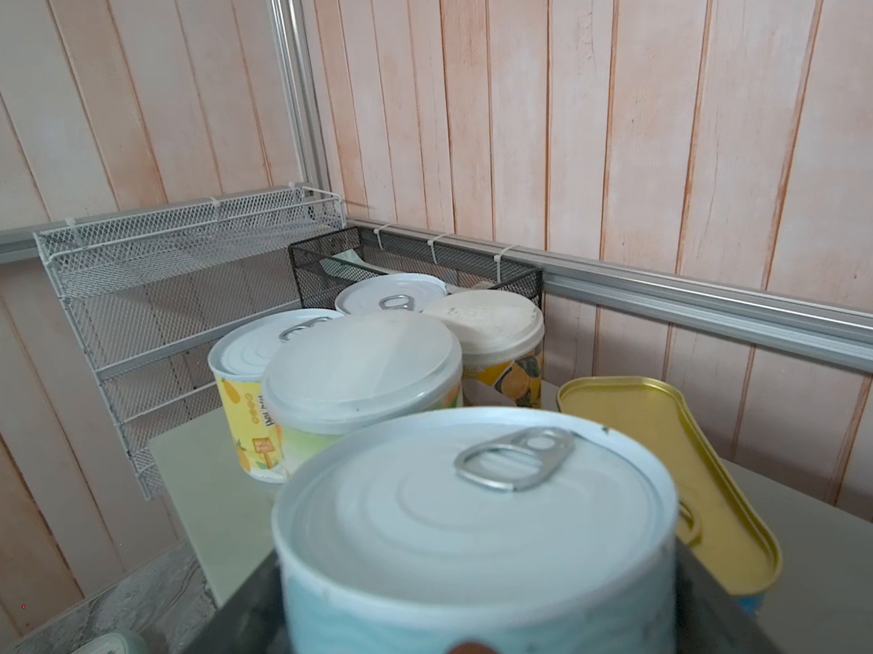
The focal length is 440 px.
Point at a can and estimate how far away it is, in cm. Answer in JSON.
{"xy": [641, 406], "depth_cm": 18.9}
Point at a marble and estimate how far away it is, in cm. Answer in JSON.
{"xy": [156, 604], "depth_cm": 55.5}
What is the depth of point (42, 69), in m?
0.490
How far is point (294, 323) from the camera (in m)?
0.261
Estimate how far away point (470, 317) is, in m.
0.218
